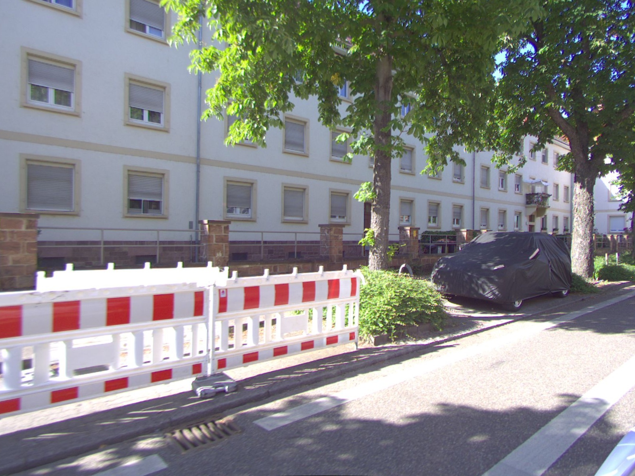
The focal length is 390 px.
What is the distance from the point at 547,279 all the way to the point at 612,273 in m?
6.56

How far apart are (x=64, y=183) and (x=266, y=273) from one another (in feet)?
24.8

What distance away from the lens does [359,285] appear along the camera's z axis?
20.6 ft

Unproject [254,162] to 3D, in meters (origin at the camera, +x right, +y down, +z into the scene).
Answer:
(-2.62, -3.04, 16.44)

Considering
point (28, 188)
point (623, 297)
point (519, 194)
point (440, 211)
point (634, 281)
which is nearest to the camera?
point (623, 297)

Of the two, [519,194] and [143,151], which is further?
[519,194]

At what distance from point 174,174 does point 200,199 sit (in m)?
1.28

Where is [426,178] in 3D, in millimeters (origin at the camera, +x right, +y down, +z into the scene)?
(6644, -3483, 23823)

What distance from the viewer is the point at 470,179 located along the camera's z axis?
27022 millimetres

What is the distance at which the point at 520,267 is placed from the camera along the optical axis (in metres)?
8.19

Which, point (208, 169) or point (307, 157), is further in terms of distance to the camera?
point (307, 157)

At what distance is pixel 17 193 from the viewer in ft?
38.2

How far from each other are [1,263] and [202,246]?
3620 millimetres

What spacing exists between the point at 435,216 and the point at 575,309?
55.8ft

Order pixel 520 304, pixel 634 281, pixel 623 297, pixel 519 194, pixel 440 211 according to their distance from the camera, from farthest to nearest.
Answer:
1. pixel 519 194
2. pixel 440 211
3. pixel 634 281
4. pixel 623 297
5. pixel 520 304

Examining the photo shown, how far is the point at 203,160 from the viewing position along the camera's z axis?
1506cm

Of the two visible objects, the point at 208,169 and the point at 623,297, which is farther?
the point at 208,169

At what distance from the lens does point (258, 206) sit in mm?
16593

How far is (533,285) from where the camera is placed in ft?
28.6

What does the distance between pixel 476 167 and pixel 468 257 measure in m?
20.9

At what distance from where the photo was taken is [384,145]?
21.4 feet

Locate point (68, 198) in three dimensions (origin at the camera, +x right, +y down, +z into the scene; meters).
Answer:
(-7.81, -1.20, 12.55)

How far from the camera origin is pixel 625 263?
44.3ft
